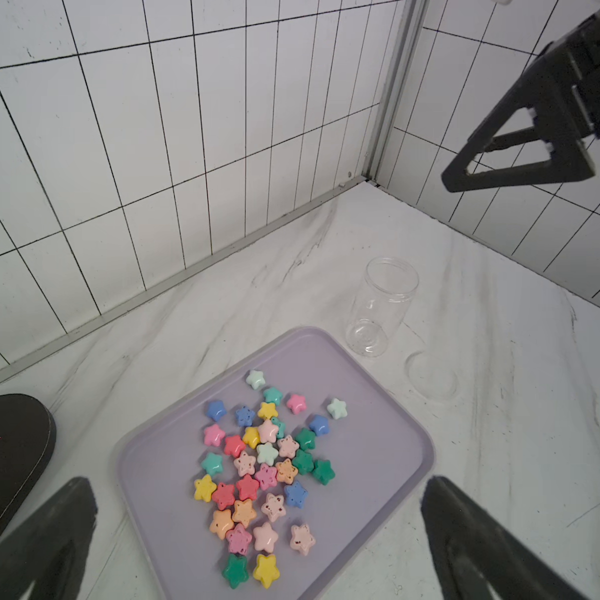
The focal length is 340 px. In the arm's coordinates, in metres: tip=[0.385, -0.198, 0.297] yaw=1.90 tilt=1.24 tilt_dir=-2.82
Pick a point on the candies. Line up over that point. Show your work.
Candies: at (265, 468)
Going straight down, the gripper lands at: (243, 599)
Offset right in the picture ≈ 0.022 m
Offset up in the picture ≈ 0.096 m
Picture right, in the arm's axes = (cos(yaw), sin(yaw)) = (cos(1.90), sin(1.90)) = (-0.323, 0.946)
Picture up, in the arm's axes = (-sin(yaw), cos(yaw)) = (-0.946, -0.323)
Move = offset right × picture right + offset up × picture up = 0.022 × (-0.323, 0.946) + 0.096 × (-0.946, -0.323) = (-0.098, -0.010) m
New position = tip + move = (0.385, -0.198) + (-0.098, -0.010) = (0.287, -0.208) m
Length of the move = √((-0.098)² + (-0.010)²) = 0.099 m
Already lined up (within 0.02 m)? 0.099 ≥ 0.02, so no
